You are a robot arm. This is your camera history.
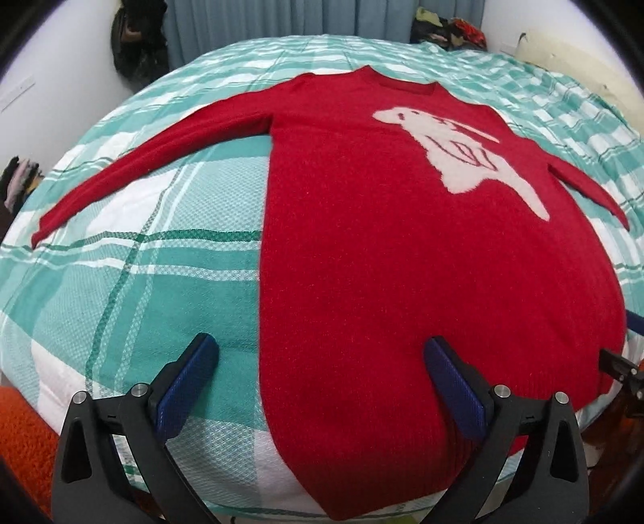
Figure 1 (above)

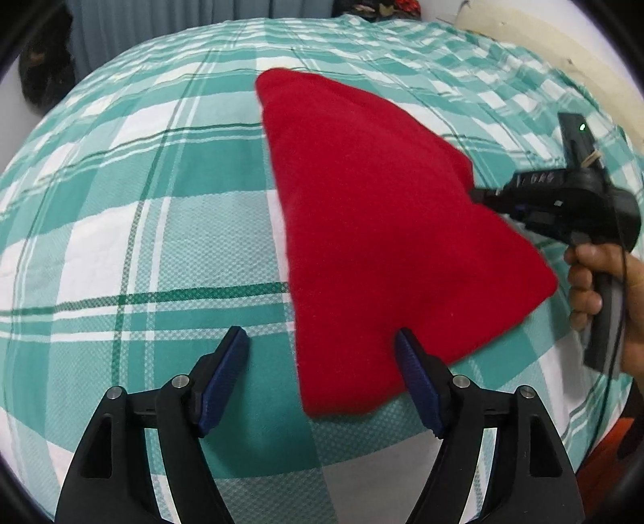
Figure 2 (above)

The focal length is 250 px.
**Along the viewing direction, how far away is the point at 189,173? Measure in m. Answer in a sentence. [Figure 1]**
The distance between the lens and the point at 189,173 is 0.166 m.

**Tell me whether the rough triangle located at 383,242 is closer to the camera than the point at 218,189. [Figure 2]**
Yes

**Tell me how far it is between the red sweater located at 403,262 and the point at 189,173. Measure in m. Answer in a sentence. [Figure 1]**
Between the red sweater located at 403,262 and the point at 189,173, the distance is 0.166 m.

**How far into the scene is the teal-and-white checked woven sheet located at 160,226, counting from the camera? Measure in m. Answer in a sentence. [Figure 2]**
The distance between the camera and the teal-and-white checked woven sheet located at 160,226 comes out to 0.136 m.

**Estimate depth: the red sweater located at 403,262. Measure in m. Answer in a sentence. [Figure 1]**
The estimated depth of the red sweater located at 403,262 from the camera is 0.113 m.

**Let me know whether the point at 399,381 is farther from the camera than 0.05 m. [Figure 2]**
Yes

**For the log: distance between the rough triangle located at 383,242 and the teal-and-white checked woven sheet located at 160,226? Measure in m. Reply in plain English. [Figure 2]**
Straight-line distance, the rough triangle located at 383,242 to the teal-and-white checked woven sheet located at 160,226: 0.136 m.

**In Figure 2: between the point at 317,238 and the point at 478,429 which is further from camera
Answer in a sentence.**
Comparing the point at 478,429 and the point at 317,238, the more distant object is the point at 317,238.

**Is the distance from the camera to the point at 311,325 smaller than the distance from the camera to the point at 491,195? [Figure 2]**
Yes

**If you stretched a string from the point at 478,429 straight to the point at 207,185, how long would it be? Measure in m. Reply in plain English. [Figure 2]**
Straight-line distance, the point at 478,429 to the point at 207,185: 0.195 m.

